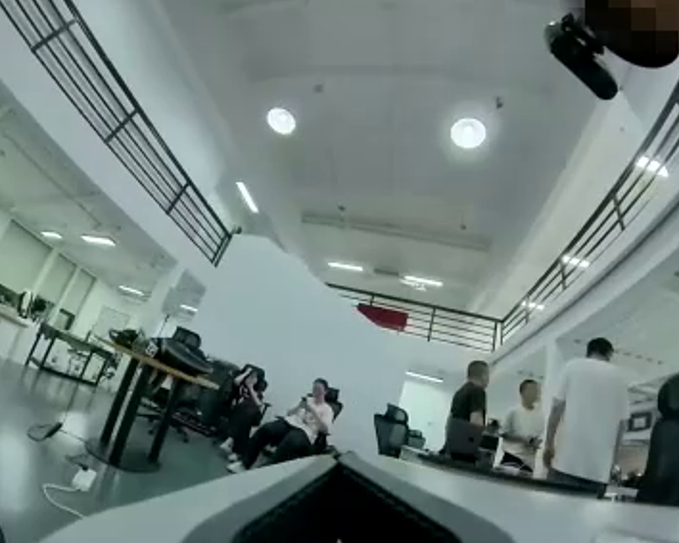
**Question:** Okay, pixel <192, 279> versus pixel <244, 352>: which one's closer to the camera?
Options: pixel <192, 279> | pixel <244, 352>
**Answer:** pixel <244, 352>

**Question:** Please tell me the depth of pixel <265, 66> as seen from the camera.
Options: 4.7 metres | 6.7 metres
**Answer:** 4.7 metres

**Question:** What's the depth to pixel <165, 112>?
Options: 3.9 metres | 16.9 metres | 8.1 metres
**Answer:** 3.9 metres

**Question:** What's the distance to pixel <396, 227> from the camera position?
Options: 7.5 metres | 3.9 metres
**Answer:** 7.5 metres

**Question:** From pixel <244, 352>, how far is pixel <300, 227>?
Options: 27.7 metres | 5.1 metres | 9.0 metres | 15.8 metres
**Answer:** 5.1 metres

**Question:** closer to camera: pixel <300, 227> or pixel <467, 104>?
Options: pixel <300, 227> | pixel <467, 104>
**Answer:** pixel <467, 104>

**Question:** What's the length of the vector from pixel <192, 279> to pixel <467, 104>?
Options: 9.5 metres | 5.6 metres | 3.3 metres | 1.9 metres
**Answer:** 5.6 metres

